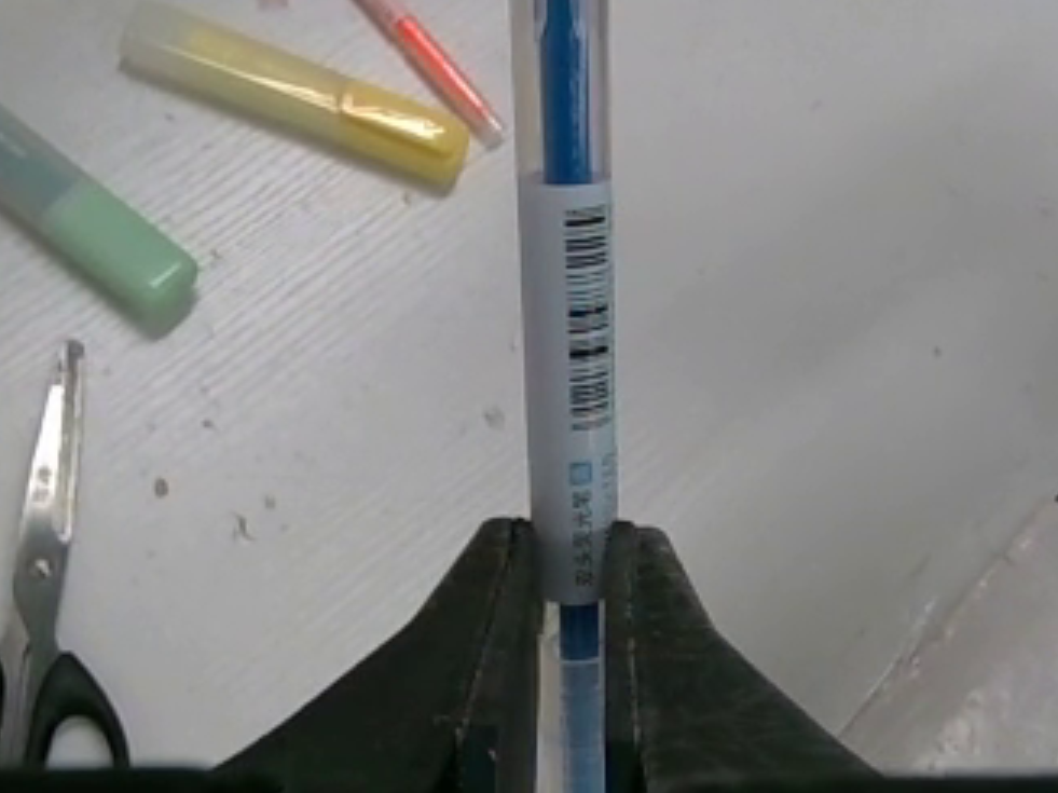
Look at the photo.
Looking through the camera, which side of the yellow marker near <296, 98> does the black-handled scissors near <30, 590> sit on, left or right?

left

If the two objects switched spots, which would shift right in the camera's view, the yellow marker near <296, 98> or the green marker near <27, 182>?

the green marker

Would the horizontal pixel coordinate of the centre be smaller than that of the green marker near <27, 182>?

no

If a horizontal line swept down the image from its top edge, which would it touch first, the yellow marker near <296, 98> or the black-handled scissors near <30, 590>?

the yellow marker

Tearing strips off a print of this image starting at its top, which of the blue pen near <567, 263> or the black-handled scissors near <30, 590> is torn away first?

the blue pen

